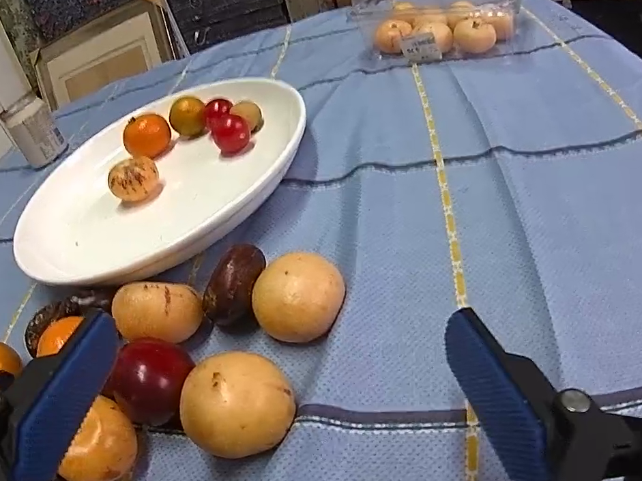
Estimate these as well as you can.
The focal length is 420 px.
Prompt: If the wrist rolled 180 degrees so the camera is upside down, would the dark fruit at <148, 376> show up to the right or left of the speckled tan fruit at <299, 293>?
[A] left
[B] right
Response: B

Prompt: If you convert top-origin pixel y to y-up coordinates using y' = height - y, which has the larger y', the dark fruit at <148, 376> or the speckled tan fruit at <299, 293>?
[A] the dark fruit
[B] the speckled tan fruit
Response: B

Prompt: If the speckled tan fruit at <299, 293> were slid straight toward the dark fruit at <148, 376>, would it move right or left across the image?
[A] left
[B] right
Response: A

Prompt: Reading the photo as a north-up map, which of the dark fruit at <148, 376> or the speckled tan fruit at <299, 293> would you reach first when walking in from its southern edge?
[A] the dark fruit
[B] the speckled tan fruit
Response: A

